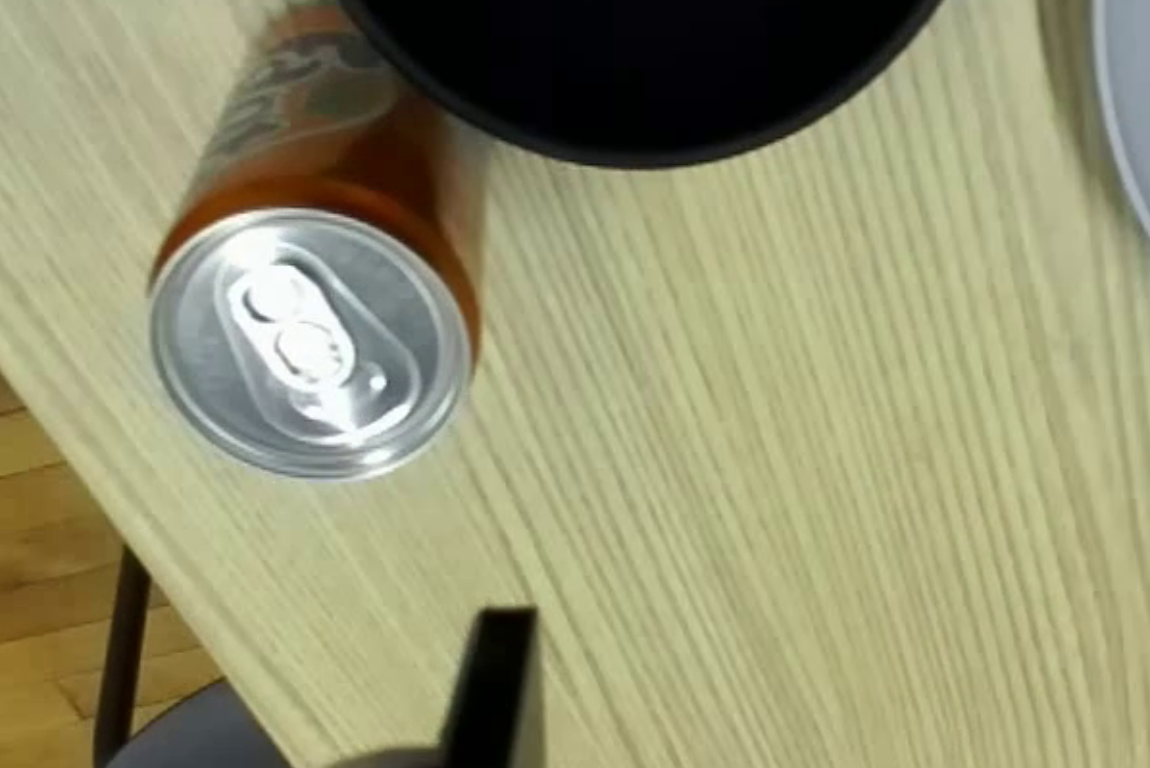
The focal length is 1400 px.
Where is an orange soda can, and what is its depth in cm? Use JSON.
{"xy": [314, 324], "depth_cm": 23.5}
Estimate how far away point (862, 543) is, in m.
0.408
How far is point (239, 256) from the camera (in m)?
0.228
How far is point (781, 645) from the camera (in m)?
0.430
